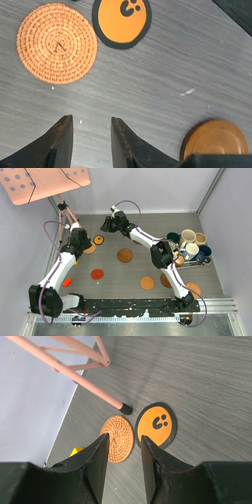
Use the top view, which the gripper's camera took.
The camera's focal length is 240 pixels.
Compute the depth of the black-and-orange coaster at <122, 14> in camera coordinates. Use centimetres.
31.8 centimetres
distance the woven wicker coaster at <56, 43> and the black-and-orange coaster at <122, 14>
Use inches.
3.8 inches
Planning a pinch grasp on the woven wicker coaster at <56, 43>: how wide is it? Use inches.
4.0 inches
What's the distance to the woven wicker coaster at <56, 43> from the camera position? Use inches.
11.6 inches
